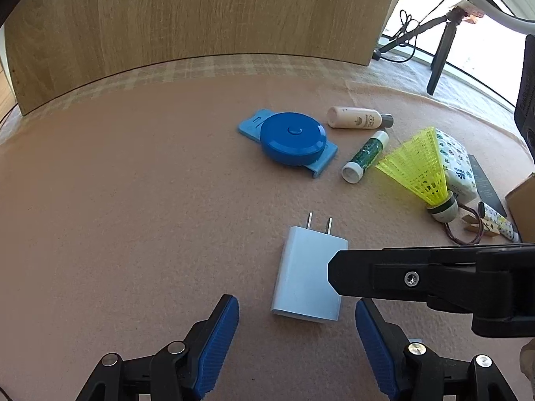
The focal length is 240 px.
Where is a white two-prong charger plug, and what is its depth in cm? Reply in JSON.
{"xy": [304, 293], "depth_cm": 11.9}
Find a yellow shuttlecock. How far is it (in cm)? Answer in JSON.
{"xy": [413, 165], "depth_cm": 16.0}
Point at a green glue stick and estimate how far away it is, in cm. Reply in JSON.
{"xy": [352, 172], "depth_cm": 17.5}
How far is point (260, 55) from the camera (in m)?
0.25
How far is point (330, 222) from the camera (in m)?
0.16
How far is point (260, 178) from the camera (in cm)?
16.7
